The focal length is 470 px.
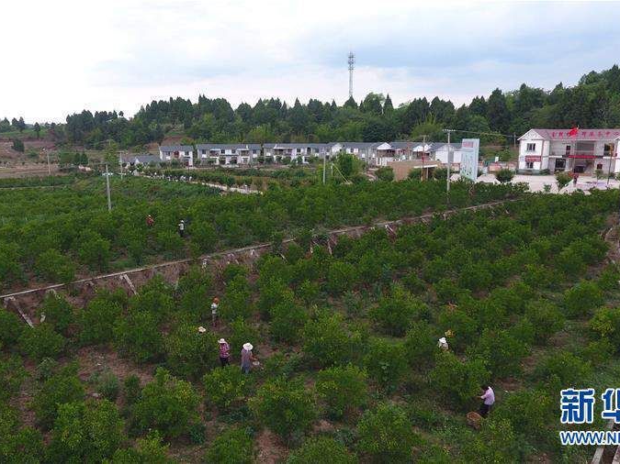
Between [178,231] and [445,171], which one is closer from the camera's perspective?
[178,231]

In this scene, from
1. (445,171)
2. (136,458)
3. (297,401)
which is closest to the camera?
(136,458)

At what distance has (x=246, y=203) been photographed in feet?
91.4

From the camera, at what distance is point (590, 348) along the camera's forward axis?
12535 millimetres

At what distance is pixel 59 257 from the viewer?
631 inches

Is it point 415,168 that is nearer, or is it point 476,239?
point 476,239

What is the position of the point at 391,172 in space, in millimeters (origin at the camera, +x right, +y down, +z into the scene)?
(8597, -6258, 49957)

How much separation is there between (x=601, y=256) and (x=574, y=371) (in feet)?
41.5

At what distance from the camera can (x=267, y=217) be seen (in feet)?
81.6

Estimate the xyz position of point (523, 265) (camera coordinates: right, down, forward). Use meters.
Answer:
(8.71, 1.38, 19.59)

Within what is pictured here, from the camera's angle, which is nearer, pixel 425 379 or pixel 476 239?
pixel 425 379

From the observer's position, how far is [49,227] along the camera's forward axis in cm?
2022

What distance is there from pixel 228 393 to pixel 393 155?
69.3m

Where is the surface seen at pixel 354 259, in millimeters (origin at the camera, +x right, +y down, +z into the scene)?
(1835, 1140, 19779)

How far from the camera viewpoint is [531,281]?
17326 millimetres

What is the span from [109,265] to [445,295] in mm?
13098

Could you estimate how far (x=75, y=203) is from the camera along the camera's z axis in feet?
120

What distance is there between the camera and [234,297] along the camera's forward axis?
14540mm

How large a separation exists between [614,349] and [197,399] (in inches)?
442

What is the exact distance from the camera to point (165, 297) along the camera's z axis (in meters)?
14.0

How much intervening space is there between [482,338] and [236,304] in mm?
7021

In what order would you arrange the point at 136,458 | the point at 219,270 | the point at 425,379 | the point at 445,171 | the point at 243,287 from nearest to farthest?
the point at 136,458, the point at 425,379, the point at 243,287, the point at 219,270, the point at 445,171

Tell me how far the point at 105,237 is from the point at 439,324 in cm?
1439
